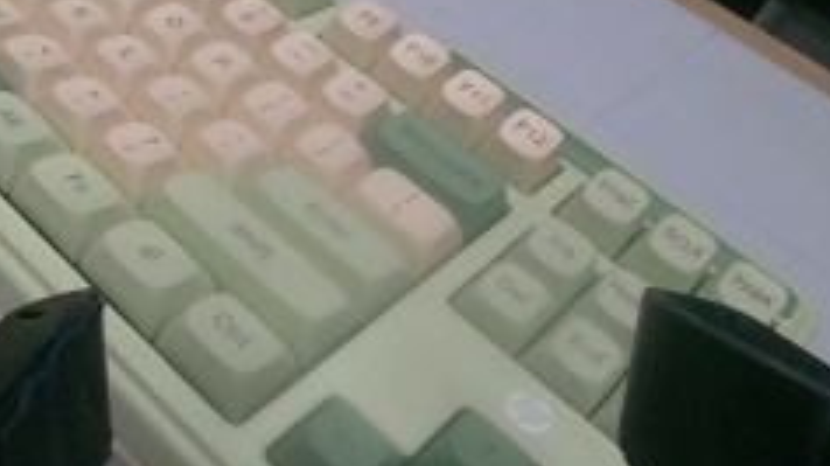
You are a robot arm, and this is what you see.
Input: Test: the Ctrl key at pixel x=222, y=348 width greater than 5 centimeters?
Output: Nope
Input: Okay, the Ctrl key at pixel x=222, y=348 versus the keyboard: which one's closer to the camera?
Output: Ctrl key
